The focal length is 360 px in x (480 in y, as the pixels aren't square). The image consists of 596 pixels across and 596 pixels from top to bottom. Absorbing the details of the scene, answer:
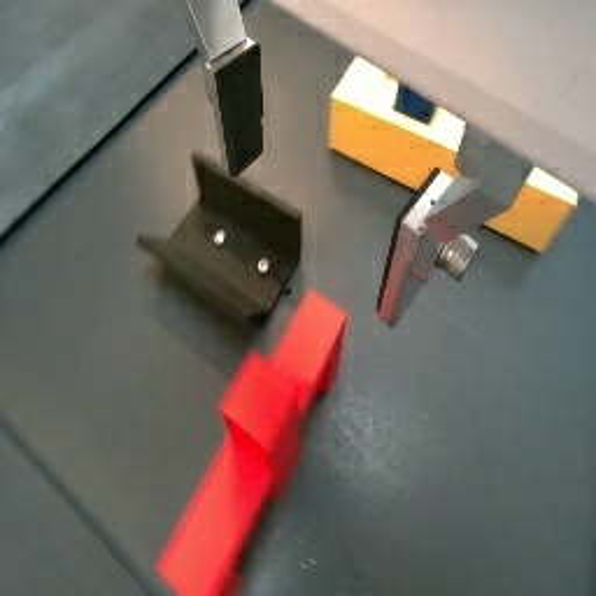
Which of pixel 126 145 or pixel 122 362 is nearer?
pixel 122 362

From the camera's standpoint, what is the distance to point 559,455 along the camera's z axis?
0.893ft

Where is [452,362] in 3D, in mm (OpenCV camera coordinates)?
(136, 41, 305)

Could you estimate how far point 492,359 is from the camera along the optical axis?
0.306 m

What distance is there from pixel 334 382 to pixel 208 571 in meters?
0.148

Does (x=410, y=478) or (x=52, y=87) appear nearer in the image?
(x=410, y=478)

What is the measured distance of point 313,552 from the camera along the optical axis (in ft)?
0.816

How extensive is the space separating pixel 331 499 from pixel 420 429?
8.1 centimetres

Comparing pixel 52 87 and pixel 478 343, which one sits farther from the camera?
pixel 52 87

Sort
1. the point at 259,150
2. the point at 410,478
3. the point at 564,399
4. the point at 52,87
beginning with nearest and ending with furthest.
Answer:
the point at 259,150 → the point at 410,478 → the point at 564,399 → the point at 52,87

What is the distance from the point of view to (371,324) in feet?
1.054

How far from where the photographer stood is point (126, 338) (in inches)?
12.57

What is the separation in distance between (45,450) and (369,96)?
14.74 inches

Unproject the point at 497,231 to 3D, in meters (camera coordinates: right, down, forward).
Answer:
(0.207, -0.050, 0.363)

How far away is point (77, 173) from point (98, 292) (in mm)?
136

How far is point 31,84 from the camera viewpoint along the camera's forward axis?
0.379 metres

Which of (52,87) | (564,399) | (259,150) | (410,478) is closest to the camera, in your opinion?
(259,150)

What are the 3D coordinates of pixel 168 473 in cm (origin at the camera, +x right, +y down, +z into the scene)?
(-9.2, 9.9, 27.2)

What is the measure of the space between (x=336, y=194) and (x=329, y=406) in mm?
177

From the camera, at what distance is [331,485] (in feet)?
0.875

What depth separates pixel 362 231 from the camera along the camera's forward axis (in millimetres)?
366

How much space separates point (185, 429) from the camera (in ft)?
0.937

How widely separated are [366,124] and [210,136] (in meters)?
0.183
